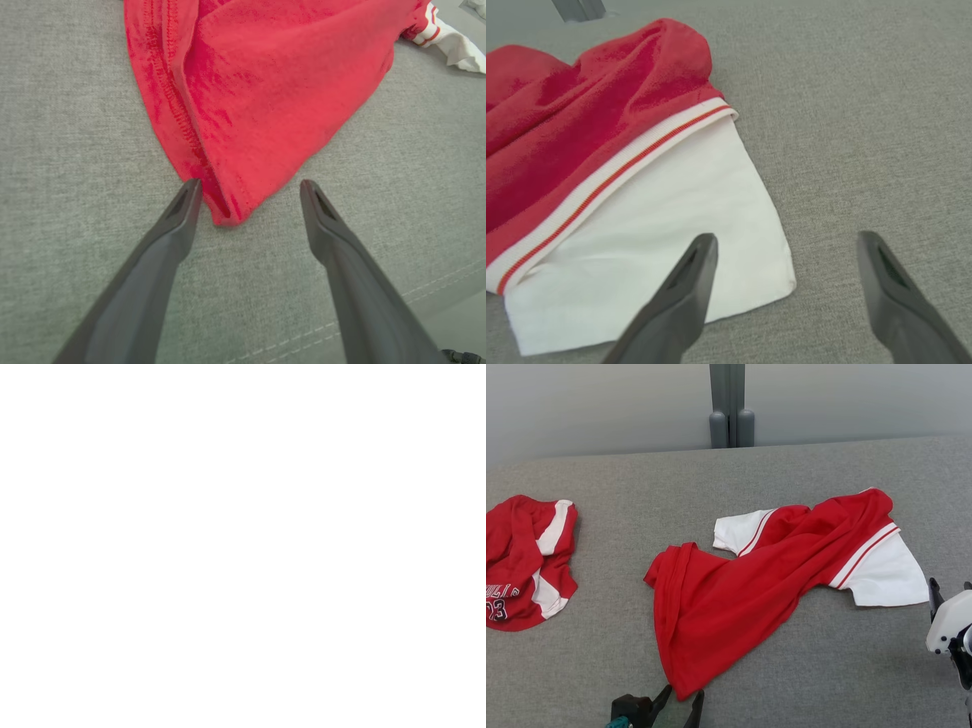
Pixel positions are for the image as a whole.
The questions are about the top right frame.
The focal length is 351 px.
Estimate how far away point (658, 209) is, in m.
0.18
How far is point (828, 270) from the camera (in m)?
0.17
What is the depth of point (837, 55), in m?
0.25
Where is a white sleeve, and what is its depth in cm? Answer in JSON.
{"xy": [647, 245], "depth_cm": 17.0}
